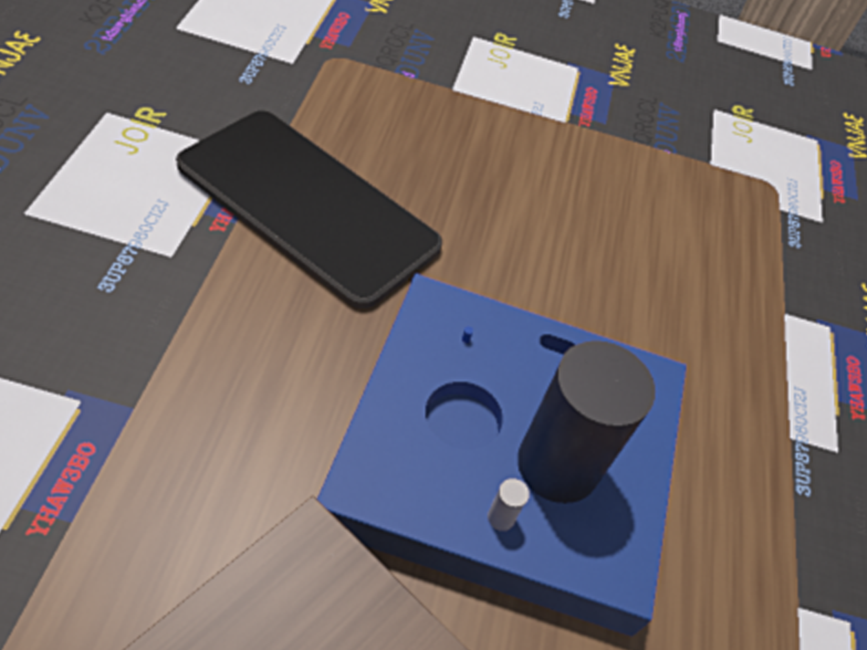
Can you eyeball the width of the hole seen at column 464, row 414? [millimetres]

35 millimetres

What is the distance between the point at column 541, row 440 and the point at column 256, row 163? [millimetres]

236 millimetres

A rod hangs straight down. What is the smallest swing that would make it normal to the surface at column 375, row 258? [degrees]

0 degrees

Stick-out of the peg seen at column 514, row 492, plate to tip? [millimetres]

23 millimetres

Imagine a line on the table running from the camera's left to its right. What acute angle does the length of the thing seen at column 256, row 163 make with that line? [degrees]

40 degrees

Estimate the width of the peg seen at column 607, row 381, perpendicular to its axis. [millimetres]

37 millimetres

